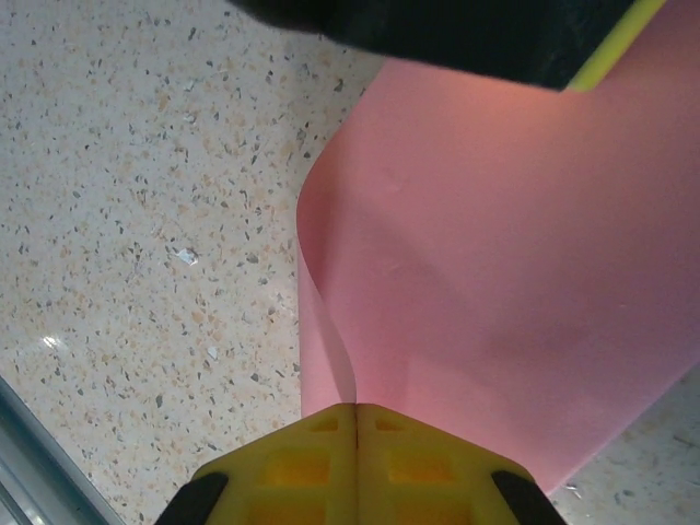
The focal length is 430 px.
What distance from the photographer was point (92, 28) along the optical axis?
0.524ft

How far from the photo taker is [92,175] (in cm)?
16.8

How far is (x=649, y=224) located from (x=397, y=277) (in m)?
0.054

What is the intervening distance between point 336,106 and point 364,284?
0.052 m

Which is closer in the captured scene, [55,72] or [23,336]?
[55,72]

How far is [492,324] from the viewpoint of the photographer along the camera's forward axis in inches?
3.88

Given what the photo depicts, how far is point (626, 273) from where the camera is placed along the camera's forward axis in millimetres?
86

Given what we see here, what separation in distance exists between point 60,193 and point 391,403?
161 millimetres

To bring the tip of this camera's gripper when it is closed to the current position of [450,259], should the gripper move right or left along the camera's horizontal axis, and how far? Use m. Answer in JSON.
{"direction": "right", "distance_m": 0.022}

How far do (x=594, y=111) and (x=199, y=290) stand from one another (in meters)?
0.127

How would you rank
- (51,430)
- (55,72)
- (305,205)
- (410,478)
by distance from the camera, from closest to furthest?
1. (410,478)
2. (305,205)
3. (55,72)
4. (51,430)

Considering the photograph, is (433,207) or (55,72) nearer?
(433,207)

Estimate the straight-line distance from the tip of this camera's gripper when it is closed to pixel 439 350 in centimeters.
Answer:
2.7

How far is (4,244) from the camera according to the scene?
0.650 feet

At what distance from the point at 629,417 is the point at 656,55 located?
3.04 inches

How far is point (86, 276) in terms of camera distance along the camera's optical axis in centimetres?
17.5

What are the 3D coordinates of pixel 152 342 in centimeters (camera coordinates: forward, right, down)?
(16.2, -7.6, 2.9)

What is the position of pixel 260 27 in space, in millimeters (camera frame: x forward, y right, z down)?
(129, -28, -73)

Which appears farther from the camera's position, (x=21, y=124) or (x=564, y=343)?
(x=21, y=124)

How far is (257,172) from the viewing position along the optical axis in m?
0.135

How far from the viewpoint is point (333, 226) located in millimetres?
118

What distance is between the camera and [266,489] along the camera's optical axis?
0.060m

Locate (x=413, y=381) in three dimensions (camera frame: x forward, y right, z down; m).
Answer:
(0.110, 0.016, 0.029)

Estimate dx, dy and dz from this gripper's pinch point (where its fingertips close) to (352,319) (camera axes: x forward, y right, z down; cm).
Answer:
(2.3, -0.1, -2.0)

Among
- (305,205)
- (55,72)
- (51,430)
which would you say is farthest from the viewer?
(51,430)

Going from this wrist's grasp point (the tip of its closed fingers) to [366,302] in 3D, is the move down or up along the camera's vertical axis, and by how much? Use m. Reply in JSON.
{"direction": "up", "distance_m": 0.025}

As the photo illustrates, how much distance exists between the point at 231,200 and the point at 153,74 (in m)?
0.056
